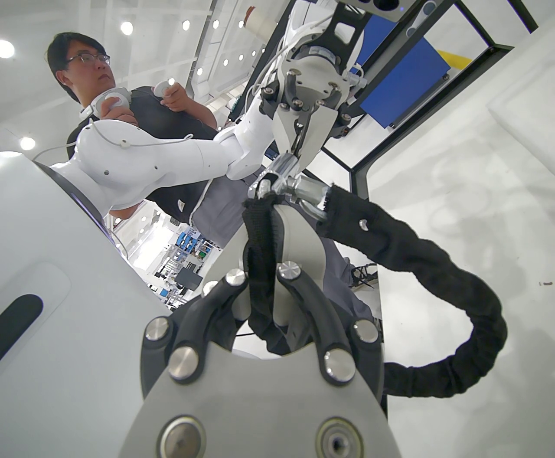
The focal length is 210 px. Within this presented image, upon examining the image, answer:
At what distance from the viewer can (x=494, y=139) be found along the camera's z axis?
1.106 feet

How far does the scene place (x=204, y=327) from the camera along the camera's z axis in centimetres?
6.6

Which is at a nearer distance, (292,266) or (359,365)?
(359,365)

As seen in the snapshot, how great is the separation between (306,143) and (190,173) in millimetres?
284

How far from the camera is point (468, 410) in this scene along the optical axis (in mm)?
193

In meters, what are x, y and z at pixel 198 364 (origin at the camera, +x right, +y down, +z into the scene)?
(-0.021, 0.040, 0.056)

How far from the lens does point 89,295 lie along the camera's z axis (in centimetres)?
19.5

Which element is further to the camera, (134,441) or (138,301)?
(138,301)

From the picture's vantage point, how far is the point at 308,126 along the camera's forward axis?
160mm

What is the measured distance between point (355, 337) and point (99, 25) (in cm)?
471.0

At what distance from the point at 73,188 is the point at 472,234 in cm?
54.9

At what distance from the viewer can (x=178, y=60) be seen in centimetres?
449.4

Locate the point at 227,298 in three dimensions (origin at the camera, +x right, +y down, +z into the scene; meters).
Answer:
(-0.017, 0.029, 0.077)

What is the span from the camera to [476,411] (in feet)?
0.610

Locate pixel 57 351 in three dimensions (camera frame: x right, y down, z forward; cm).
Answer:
(-18.7, 11.4, 16.4)

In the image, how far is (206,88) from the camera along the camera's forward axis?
5476 mm

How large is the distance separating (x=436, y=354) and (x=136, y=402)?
36.6 cm

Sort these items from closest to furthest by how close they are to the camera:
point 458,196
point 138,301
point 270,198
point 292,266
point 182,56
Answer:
point 292,266 → point 270,198 → point 138,301 → point 458,196 → point 182,56

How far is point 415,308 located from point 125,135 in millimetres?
513

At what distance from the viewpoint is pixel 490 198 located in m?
0.297

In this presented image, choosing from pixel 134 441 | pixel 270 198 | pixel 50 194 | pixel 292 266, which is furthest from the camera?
pixel 50 194

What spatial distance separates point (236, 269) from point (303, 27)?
286 mm

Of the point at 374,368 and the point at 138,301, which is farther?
the point at 138,301
